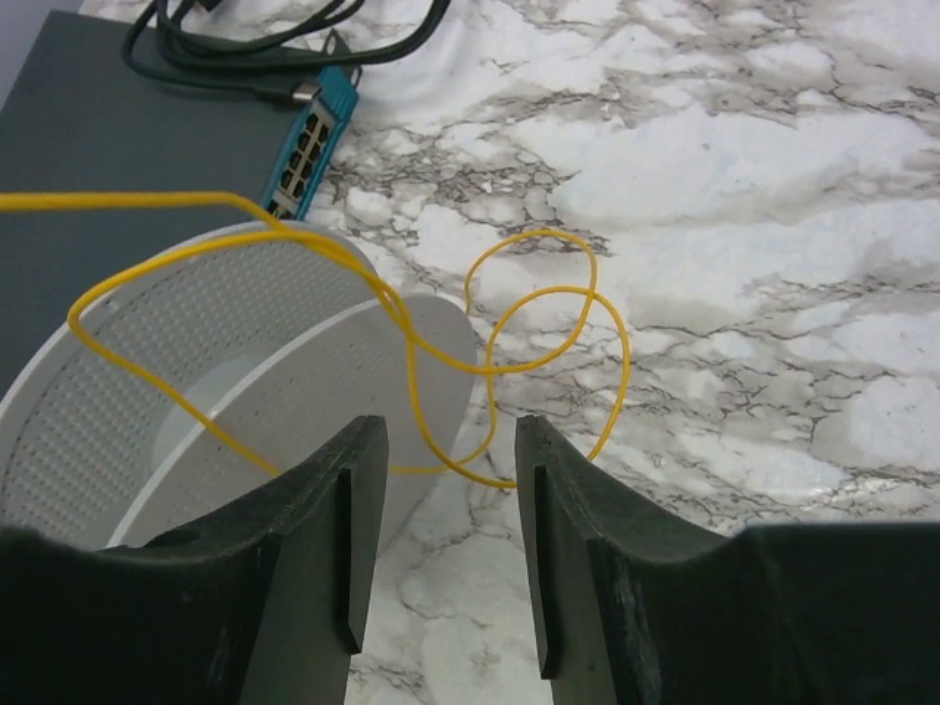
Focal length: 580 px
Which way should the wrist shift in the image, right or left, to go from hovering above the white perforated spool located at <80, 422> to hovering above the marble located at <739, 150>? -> right
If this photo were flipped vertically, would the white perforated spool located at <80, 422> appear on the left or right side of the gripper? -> left
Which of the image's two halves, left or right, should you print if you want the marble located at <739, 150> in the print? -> right
